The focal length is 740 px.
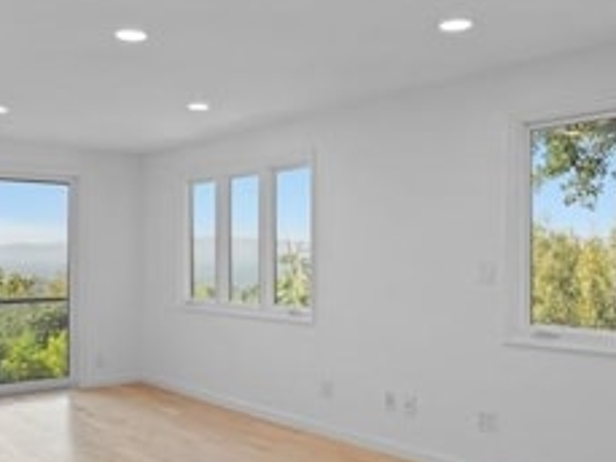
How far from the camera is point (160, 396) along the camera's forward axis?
687 centimetres

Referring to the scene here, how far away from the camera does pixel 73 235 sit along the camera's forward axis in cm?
730

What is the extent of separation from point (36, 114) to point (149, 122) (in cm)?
87

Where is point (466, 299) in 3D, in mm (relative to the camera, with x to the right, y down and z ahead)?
(956, 427, 4556)

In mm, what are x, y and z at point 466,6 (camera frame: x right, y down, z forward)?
(695, -991, 3356)

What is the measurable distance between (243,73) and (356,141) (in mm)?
1191

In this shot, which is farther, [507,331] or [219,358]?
[219,358]

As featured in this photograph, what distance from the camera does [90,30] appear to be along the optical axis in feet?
11.8

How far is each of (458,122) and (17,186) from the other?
4.40 m

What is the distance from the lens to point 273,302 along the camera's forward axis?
20.2 ft

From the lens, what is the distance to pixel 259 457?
4836 mm

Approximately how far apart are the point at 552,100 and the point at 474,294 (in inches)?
47.3

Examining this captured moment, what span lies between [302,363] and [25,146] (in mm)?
3413

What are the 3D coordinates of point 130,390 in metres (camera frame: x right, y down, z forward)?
(-1.75, 1.58, 7.11)

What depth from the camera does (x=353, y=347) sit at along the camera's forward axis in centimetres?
530

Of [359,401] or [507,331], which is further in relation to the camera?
[359,401]

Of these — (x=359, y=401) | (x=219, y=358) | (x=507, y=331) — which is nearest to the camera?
(x=507, y=331)

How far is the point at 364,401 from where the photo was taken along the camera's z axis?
5.19 metres

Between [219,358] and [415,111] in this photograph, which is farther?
[219,358]

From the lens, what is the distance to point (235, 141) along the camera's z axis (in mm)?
6482

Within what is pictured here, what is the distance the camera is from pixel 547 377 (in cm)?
414

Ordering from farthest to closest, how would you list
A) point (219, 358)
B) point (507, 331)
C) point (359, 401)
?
point (219, 358), point (359, 401), point (507, 331)

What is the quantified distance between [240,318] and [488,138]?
2846mm
